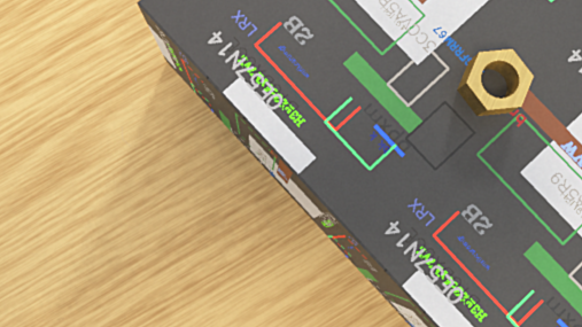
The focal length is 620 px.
Input: Give me the direct distance from the spot at pixel (6, 6) to the spot at pixel (60, 2). Use centimeters.
Output: 2.4
Input: Given the spot at pixel (286, 200) and the nut at pixel (510, 74), return the one closer to the camera.
Output: nut at pixel (510, 74)
Input: Camera distance of the box at pixel (413, 152)? Use centimeters.
Output: 20.9
